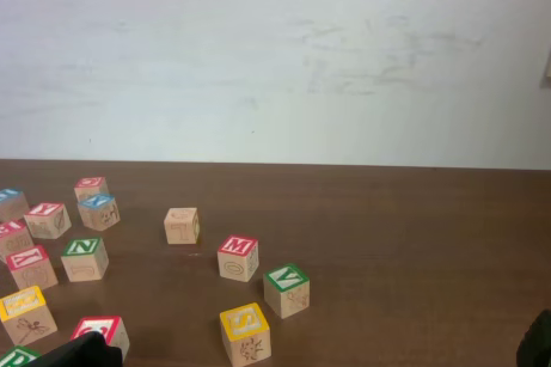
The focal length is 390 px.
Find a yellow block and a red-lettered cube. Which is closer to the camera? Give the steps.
Yellow block: pixel (243, 320), depth ≈ 29.0 cm
Red-lettered cube: pixel (8, 238), depth ≈ 38.9 cm
Depths: 29.0 < 38.9
Closer to the camera: yellow block
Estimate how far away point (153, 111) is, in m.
0.589
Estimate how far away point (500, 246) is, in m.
0.431
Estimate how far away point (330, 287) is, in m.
0.370
